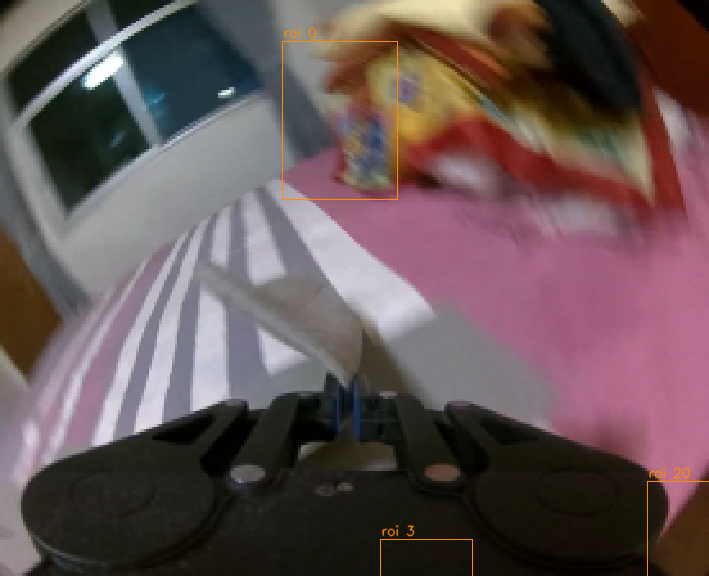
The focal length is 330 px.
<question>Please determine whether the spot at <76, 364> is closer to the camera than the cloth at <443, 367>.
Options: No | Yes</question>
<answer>No</answer>
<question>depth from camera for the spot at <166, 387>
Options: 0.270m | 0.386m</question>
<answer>0.386m</answer>
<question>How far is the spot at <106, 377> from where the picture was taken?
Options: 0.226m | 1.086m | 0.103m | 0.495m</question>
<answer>0.495m</answer>
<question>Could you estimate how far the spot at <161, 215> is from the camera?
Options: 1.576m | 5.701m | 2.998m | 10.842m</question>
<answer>1.576m</answer>
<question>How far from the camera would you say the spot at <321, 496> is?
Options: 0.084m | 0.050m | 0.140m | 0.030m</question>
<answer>0.050m</answer>
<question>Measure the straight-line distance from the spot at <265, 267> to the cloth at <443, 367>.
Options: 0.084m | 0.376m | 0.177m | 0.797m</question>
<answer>0.376m</answer>
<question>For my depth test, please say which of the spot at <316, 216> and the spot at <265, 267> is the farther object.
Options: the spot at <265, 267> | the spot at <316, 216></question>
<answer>the spot at <316, 216></answer>
